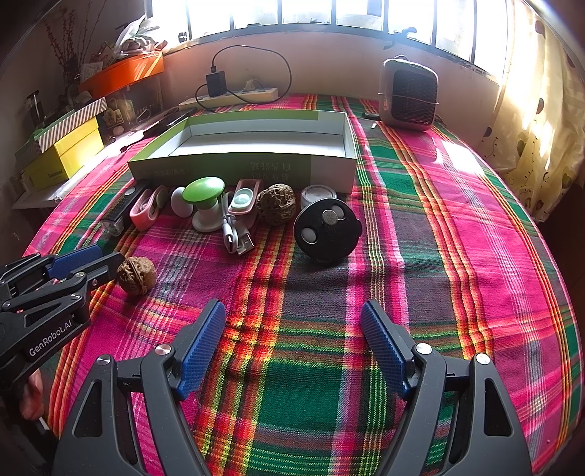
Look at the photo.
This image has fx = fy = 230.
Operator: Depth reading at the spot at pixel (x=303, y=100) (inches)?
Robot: 17.8 in.
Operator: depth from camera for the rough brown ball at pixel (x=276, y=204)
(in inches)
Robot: 5.9 in.
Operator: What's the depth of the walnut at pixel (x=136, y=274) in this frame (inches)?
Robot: 4.5 in.
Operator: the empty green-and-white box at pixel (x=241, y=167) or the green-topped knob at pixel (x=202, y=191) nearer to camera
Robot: The green-topped knob.
